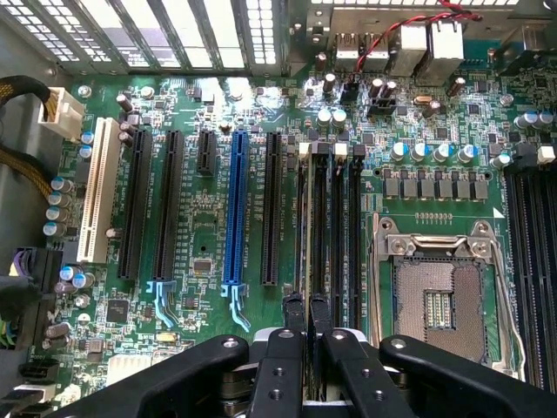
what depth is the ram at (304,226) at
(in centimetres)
19.8cm.
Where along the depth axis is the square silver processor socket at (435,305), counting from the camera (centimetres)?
18.8cm.
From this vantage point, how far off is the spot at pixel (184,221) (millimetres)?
203mm.
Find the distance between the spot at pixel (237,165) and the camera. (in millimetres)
199mm.
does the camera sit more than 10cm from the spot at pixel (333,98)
Yes.
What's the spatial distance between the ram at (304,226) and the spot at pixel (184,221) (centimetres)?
7.0cm.
